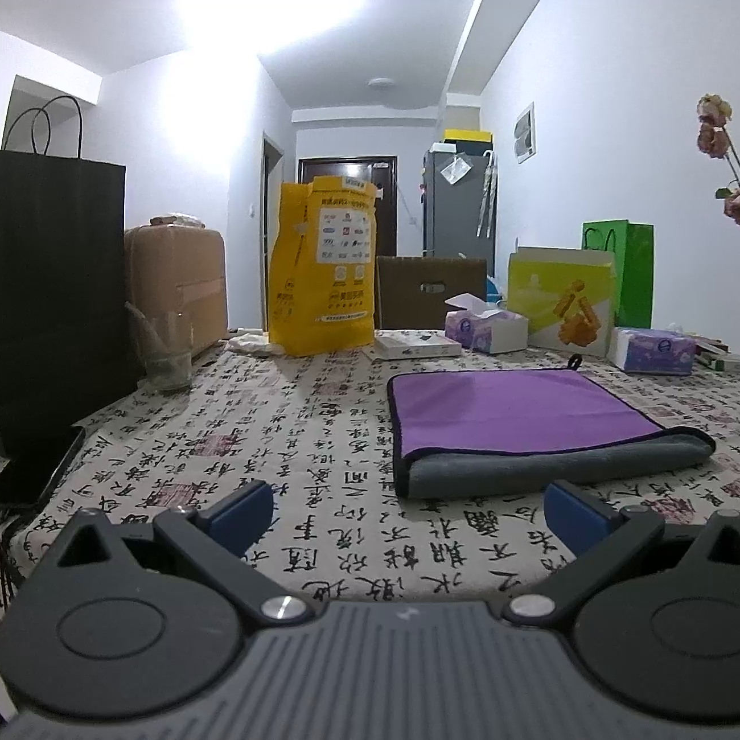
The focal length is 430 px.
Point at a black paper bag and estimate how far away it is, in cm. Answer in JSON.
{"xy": [62, 212], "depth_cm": 33.3}
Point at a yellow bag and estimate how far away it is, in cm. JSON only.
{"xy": [321, 263], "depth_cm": 66.7}
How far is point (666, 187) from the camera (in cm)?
105.4
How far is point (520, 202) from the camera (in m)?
2.56
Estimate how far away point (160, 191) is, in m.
2.48
